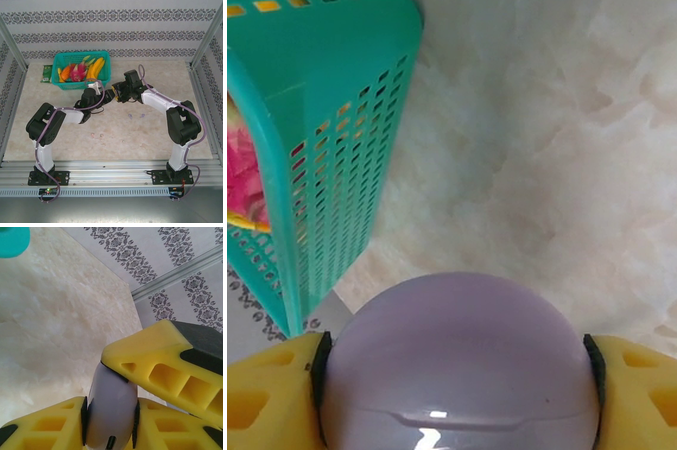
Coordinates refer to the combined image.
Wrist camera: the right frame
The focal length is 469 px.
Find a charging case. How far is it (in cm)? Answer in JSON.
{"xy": [460, 372], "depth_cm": 7.1}
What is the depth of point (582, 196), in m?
0.210
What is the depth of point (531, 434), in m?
0.071
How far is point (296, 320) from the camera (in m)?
0.313
